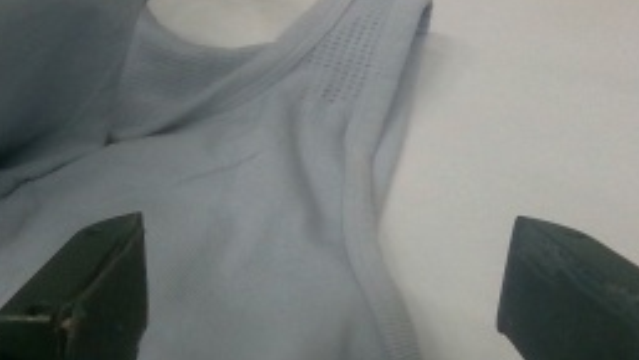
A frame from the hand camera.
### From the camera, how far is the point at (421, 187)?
~8.6 inches

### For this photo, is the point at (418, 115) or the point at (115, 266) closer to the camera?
the point at (115, 266)

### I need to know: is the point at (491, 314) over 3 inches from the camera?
yes

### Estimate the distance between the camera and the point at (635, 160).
~9.2 inches

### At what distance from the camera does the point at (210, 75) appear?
~9.8 inches

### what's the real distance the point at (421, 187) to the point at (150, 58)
~5.3 inches

